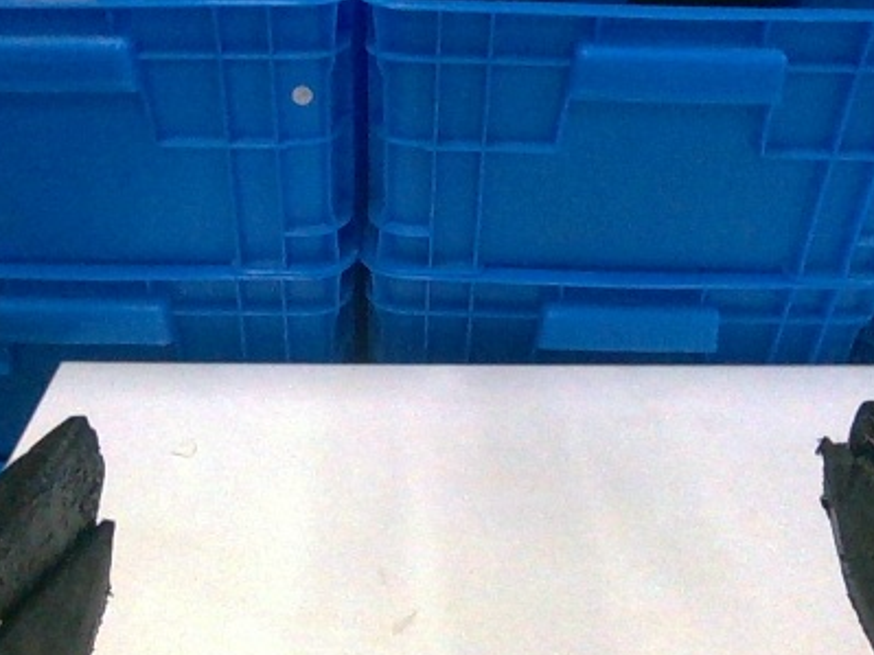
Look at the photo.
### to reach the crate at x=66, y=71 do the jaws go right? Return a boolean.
False

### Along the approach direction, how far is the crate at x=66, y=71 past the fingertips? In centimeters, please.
33.7

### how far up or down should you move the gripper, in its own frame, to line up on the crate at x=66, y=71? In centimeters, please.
7.3 down

